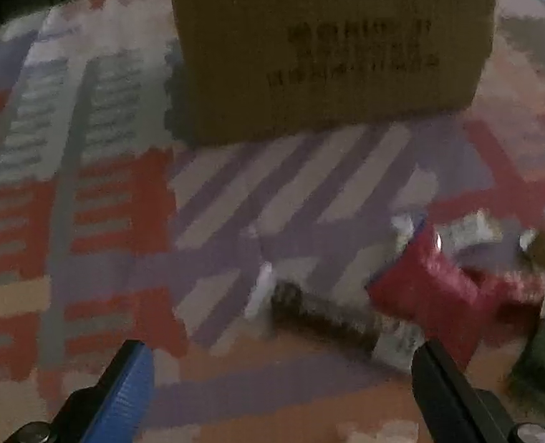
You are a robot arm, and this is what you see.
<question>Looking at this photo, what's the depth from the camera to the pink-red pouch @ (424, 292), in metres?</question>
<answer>roughly 0.217 m</answer>
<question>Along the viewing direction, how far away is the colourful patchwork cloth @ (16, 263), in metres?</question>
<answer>roughly 0.279 m</answer>
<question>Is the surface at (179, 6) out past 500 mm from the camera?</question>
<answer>no</answer>
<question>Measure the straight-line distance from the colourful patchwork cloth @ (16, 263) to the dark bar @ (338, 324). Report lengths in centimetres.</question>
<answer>roughly 22.8 cm</answer>
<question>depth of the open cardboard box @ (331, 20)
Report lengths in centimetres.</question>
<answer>roughly 26.2 cm</answer>
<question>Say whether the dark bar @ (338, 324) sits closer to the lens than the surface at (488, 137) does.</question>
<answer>yes</answer>
